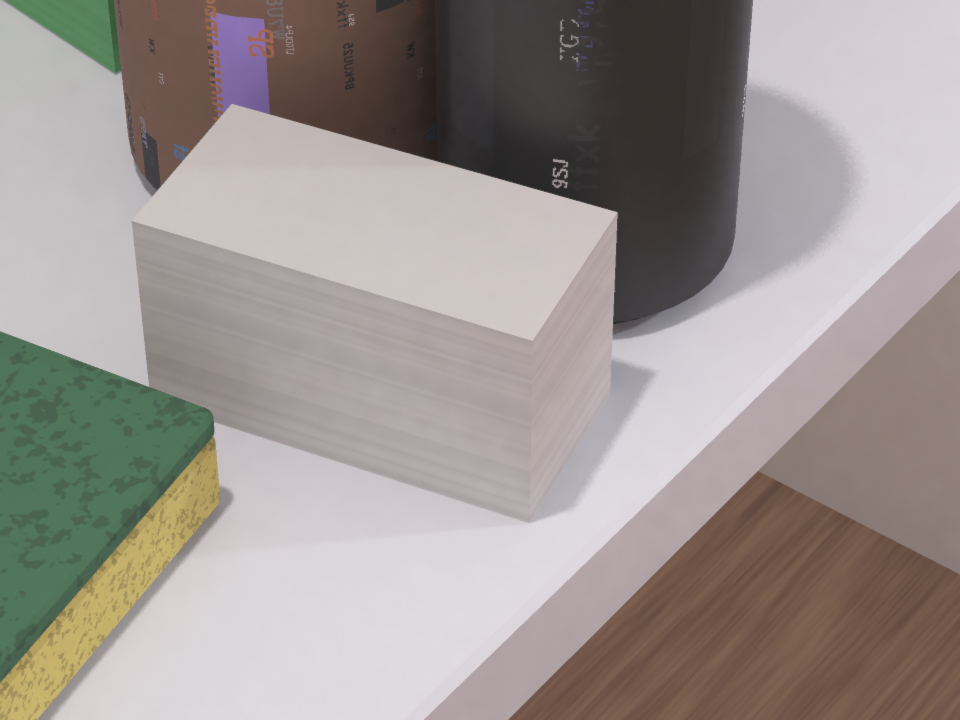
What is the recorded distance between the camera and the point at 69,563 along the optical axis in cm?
55.8

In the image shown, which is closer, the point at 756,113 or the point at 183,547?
the point at 183,547

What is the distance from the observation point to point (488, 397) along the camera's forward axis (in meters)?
0.585

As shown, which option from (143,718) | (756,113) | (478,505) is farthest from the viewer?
(756,113)

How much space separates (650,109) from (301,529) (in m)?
0.115

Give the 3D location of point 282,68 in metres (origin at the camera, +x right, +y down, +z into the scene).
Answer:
(-0.044, -0.064, 0.634)

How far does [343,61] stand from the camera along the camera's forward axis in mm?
635

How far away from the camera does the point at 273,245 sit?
591mm

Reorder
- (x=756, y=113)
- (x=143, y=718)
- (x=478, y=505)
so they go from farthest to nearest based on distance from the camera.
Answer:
(x=756, y=113), (x=478, y=505), (x=143, y=718)

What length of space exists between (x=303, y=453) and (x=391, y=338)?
46 mm

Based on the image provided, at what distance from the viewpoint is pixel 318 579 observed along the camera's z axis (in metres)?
0.591

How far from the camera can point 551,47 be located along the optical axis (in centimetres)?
59.2

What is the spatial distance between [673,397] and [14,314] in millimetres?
151

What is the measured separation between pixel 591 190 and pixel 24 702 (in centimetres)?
16.4

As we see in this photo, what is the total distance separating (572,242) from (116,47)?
174mm

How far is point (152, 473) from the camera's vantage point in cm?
57.7

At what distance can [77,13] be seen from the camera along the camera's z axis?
2.359 feet

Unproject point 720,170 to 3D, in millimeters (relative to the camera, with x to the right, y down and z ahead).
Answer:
(53, -42, 631)

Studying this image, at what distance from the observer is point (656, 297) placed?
0.641m

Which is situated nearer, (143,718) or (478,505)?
(143,718)

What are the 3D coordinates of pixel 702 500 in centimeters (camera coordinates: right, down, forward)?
(4.9, 3.1, 63.5)

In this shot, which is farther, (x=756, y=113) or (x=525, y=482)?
(x=756, y=113)

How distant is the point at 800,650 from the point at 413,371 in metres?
1.127
